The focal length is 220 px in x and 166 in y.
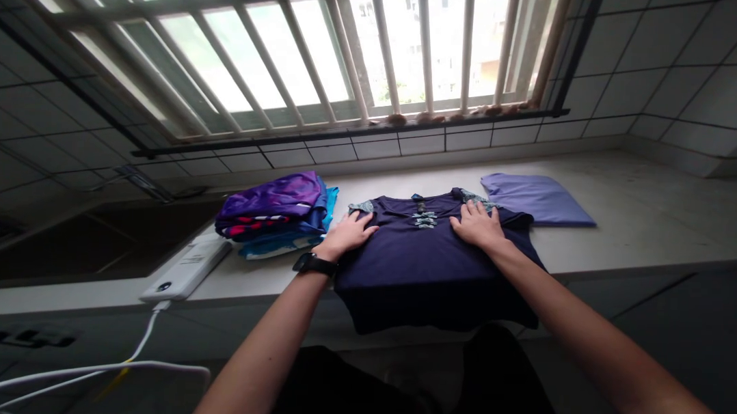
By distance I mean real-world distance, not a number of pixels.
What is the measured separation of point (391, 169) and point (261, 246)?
1.668 ft

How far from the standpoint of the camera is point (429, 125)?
61.7 centimetres

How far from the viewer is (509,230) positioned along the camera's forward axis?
383 millimetres

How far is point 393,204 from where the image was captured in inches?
21.63

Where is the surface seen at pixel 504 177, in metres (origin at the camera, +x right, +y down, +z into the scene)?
(0.375, -0.108, 0.538)

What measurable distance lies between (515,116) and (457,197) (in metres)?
0.388

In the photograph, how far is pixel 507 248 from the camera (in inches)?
12.54

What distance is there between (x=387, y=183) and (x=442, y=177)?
174 millimetres

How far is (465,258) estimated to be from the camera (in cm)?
36.7

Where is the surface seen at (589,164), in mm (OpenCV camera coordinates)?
(679, -172, 547)

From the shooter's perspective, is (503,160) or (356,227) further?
(503,160)

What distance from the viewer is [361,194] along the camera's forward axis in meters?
0.628

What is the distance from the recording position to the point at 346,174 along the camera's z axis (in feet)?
2.706

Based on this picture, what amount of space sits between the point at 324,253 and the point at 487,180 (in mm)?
481

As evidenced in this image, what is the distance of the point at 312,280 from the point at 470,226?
0.288 meters

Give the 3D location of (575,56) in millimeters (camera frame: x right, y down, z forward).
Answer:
(499, -485, 420)

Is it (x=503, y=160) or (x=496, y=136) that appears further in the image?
(x=503, y=160)

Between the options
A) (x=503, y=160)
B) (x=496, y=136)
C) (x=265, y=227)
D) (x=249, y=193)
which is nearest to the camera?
(x=265, y=227)

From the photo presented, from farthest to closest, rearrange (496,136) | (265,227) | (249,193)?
(496,136), (249,193), (265,227)

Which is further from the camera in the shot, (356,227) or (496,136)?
(496,136)

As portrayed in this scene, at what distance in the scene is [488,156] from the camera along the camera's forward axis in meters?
0.683

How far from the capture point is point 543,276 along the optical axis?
0.267m

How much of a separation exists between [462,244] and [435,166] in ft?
1.510
